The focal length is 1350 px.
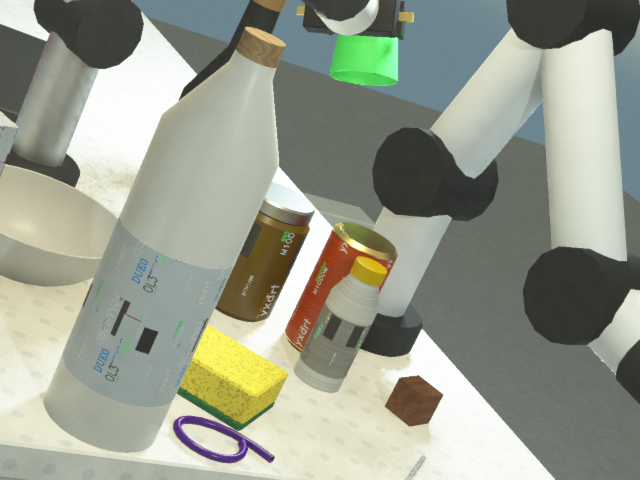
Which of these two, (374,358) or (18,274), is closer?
(18,274)

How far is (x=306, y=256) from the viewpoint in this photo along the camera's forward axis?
4.983ft

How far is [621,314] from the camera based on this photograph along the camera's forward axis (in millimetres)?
1156

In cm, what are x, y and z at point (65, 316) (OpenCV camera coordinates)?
(-21.3, 6.4, 112.6)

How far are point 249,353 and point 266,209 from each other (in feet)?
0.54

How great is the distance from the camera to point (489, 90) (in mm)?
1257

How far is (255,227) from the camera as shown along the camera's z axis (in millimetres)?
1239

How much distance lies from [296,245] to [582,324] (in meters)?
0.28

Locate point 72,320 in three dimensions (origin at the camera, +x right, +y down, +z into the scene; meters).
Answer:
(-0.206, 0.067, 1.125)

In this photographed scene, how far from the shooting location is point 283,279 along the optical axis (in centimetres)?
127.2

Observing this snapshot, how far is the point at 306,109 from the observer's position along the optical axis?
5651mm

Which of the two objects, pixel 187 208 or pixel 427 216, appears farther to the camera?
pixel 427 216

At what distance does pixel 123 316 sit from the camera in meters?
0.93

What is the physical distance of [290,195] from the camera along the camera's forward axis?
1.27 metres

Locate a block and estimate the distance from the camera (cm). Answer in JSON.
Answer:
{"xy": [414, 400], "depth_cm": 121.7}

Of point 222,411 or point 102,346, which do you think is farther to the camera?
point 222,411

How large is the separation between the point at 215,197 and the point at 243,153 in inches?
1.37

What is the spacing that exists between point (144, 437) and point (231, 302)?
11.88 inches
